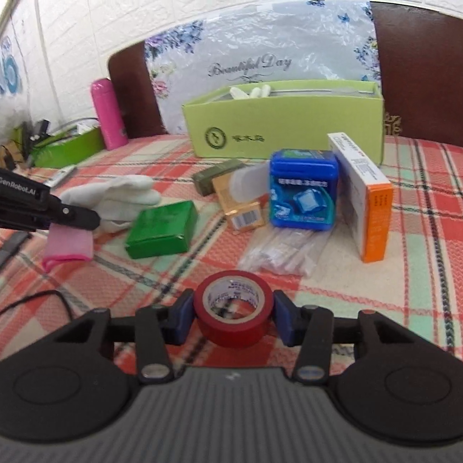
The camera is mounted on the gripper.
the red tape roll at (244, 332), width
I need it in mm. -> 36
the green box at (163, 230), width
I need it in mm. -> 65
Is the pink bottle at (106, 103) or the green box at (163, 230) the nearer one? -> green box
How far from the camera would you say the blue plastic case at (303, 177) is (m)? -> 0.192
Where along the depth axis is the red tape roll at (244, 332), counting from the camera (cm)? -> 11.0
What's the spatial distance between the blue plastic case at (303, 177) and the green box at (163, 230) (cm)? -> 12.7
